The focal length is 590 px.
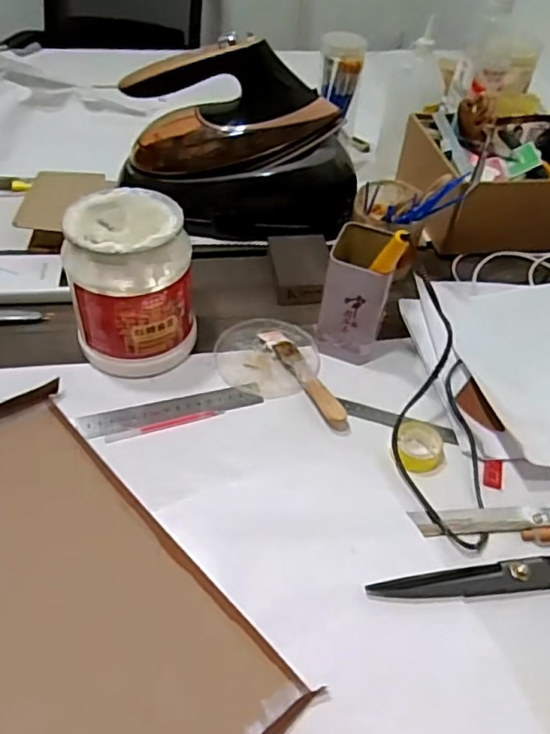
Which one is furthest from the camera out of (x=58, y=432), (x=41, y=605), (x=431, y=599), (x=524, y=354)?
(x=524, y=354)

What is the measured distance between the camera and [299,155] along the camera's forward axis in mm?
703

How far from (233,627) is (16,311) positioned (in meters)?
0.41

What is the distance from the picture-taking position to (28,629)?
1.233ft

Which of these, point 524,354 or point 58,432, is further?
point 524,354

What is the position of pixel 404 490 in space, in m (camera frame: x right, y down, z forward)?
(0.109, 0.104, 0.494)

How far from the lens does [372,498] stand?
1.605ft

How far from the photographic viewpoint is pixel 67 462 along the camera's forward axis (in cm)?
48.5

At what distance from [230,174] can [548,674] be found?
57.9 cm

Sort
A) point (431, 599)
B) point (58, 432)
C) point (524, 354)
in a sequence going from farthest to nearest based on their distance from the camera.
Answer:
point (524, 354), point (58, 432), point (431, 599)

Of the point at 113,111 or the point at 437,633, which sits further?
the point at 113,111

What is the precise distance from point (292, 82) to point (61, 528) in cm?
51.9

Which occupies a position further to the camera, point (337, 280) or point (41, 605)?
point (337, 280)

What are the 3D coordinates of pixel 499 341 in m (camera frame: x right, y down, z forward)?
(0.232, -0.027, 0.608)

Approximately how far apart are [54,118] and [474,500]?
0.81 m

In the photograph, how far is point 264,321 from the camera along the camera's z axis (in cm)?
62.1

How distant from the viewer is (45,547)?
42.1 centimetres

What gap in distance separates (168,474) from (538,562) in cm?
30.0

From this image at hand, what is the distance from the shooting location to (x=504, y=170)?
0.72m

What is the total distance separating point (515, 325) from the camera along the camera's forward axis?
0.62 meters

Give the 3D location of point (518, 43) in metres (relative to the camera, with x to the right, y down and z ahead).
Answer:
(0.349, -0.463, 0.844)

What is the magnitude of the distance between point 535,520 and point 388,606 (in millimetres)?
148

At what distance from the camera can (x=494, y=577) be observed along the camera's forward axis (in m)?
0.44
